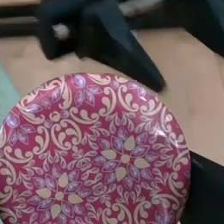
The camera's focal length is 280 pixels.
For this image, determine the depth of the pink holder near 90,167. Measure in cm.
~8.5 centimetres

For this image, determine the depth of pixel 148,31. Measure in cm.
~45.1 centimetres

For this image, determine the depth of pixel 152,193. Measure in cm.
~8.8 centimetres

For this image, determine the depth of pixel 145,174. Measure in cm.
~8.7 centimetres

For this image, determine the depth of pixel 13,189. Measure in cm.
~8.1 centimetres

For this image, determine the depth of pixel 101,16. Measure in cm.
~20.6 centimetres

